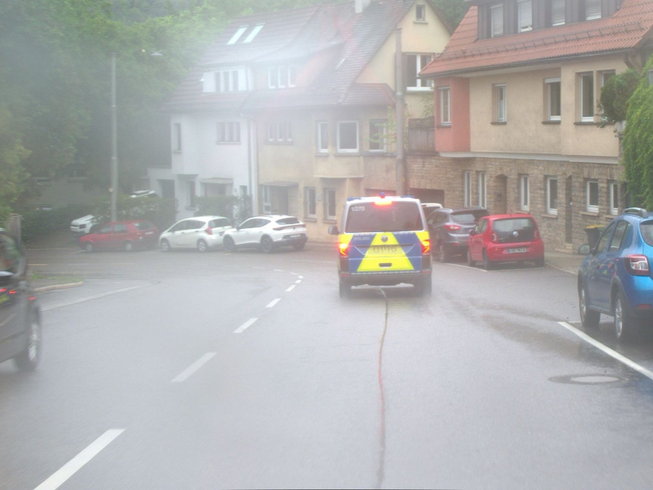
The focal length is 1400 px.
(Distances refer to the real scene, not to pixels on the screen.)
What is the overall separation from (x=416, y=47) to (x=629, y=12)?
20758 millimetres

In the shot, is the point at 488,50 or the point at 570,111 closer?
the point at 570,111

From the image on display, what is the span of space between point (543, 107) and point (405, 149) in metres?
13.5

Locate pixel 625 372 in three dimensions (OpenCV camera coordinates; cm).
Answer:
(295, 125, 1382)

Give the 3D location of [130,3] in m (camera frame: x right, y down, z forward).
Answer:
(-10.32, -12.61, 73.67)

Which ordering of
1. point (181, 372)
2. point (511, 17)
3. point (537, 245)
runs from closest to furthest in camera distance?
point (181, 372) < point (537, 245) < point (511, 17)

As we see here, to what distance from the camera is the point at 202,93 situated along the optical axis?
70753mm

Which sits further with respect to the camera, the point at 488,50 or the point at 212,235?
the point at 212,235

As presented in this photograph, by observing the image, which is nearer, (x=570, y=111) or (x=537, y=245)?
(x=537, y=245)

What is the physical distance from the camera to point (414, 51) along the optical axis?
59.3 m

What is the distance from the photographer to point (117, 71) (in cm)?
7657

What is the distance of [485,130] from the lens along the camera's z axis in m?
49.6

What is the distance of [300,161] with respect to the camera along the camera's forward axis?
6260cm

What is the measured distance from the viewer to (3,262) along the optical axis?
14.5 metres

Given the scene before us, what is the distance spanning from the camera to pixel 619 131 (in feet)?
125

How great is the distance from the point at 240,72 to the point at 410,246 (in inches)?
1634

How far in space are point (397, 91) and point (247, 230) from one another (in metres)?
8.59

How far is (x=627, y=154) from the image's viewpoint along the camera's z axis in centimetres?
3767

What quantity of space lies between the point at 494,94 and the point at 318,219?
14.8 meters

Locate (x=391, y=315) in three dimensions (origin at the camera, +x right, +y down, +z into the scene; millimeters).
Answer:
(1040, 1118, 22387)

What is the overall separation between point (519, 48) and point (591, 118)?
6496 mm

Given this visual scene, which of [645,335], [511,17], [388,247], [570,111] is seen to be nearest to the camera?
[645,335]

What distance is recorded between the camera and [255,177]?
6630 cm
